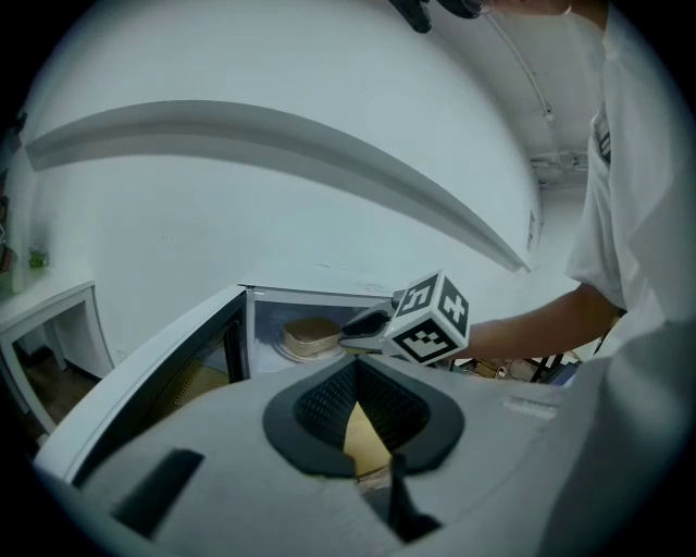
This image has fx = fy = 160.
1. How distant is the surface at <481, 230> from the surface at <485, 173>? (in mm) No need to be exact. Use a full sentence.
The segment joining the surface at <485, 173> and the surface at <481, 230> has a length of 439 mm.
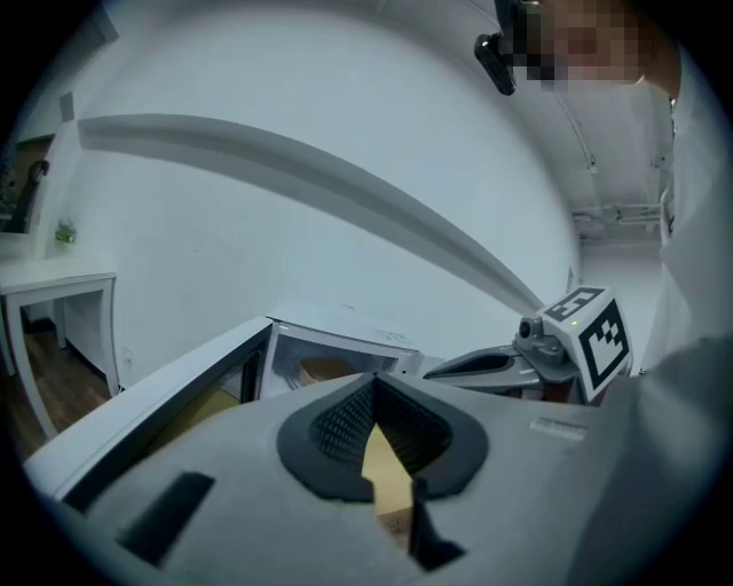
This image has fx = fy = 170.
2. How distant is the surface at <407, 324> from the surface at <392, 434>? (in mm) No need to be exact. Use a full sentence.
The segment joining the surface at <392, 434> and the surface at <407, 324> has a length of 818 mm.
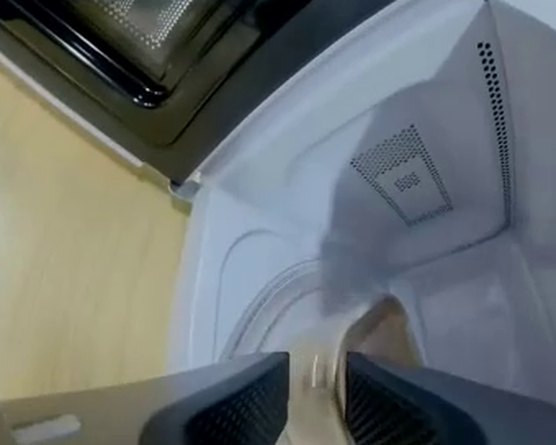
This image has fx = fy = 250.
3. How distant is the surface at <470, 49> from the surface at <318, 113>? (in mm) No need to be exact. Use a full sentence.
The segment joining the surface at <318, 113> and the surface at <470, 49> has a length of 79 mm.
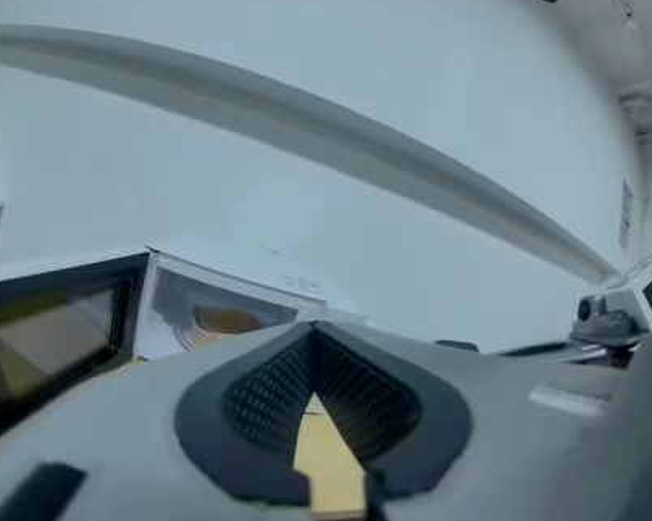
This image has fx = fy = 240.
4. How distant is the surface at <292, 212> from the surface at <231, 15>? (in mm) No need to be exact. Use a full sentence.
The segment joining the surface at <231, 15> and the surface at <292, 212> has a length of 714 mm.
